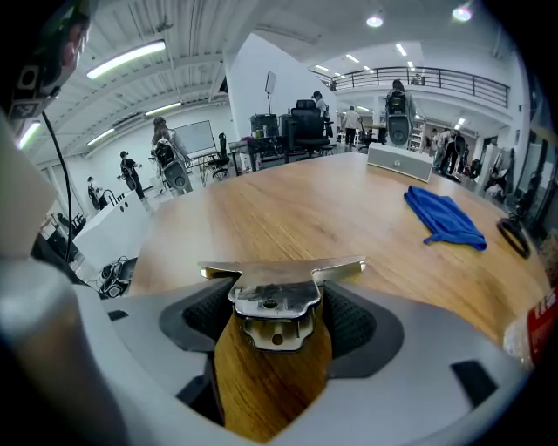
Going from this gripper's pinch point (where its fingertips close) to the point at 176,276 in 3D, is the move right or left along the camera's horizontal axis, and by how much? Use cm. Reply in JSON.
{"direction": "left", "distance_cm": 11.9}

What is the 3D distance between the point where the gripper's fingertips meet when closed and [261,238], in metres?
0.078

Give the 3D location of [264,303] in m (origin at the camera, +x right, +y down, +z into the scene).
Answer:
(-0.009, 0.055, 0.078)

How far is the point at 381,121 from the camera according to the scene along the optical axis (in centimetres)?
316.6

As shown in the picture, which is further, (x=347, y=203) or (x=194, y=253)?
(x=347, y=203)

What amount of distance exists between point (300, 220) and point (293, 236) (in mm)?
36

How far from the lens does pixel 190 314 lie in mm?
57

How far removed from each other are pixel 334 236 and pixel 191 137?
15.794 ft

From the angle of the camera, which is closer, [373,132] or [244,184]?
[244,184]

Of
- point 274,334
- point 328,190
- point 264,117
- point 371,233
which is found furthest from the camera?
point 264,117

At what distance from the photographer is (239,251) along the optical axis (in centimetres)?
16.2

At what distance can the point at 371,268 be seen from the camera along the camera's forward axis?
0.387ft

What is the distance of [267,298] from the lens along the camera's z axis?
81 mm

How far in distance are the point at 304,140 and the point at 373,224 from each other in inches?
79.86

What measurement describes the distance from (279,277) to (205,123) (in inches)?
193.00

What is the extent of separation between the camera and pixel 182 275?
13.3cm

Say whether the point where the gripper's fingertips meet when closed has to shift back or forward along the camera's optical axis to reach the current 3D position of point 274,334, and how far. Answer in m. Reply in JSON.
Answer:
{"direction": "back", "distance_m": 0.031}

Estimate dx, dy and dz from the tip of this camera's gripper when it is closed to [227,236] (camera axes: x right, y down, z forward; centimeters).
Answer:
(-6.8, -2.9, 8.1)

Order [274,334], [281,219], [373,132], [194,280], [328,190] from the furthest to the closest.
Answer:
1. [373,132]
2. [328,190]
3. [281,219]
4. [194,280]
5. [274,334]

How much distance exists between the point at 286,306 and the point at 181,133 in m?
4.898

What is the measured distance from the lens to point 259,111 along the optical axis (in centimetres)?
240.9

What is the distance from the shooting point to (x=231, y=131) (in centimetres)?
389.9

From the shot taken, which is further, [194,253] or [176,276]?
[194,253]

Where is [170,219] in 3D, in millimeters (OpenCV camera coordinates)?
(-246, -3, 251)

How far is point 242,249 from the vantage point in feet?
0.536

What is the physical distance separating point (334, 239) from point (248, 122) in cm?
322.4

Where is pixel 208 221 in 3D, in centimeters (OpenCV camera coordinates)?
(-12.9, 0.3, 22.6)
